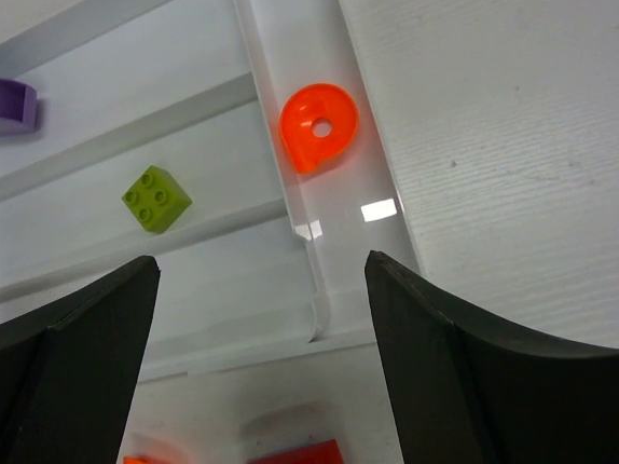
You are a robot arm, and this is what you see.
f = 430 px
- Listing the bright orange round lego at pixel (322, 103) and the lime green brick at pixel (155, 199) by position from left to right, someone accidentally reversed the order. Which ended up first, the bright orange round lego at pixel (322, 103) or the lime green brick at pixel (155, 199)?
- the bright orange round lego
- Knock the lime green brick at pixel (155, 199) into the bright orange round lego at pixel (322, 103): which way does the bright orange round lego at pixel (322, 103) go on camera, right or left?
- right
